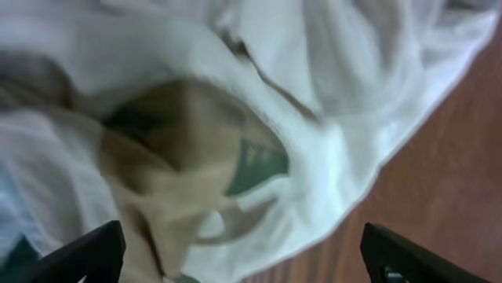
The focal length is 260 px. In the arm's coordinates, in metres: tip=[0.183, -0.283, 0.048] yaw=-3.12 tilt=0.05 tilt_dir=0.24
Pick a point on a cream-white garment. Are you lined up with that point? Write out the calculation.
Cream-white garment: pixel (128, 42)
Where the gripper would land: (253, 158)
Error right in the picture ≈ -0.045 m
Error up in the picture ≈ 0.065 m
Picture right, in the arm's axes = (cos(yaw), sin(yaw)) = (cos(-3.12), sin(-3.12)) = (-1.000, -0.022)
Picture up, in the arm's axes = (-sin(yaw), cos(yaw)) = (0.022, -1.000)
Move = error right × picture right + error up × picture up = -0.045 × (-1.000, -0.022) + 0.065 × (0.022, -1.000) = (0.046, -0.064) m
Target = tip + move = (0.183, -0.283) + (0.046, -0.064) = (0.229, -0.347) m
Length of the move = √(0.046² + (-0.064)²) = 0.079 m
Lined up (within 0.02 m)? 0.079 ≥ 0.02, so no
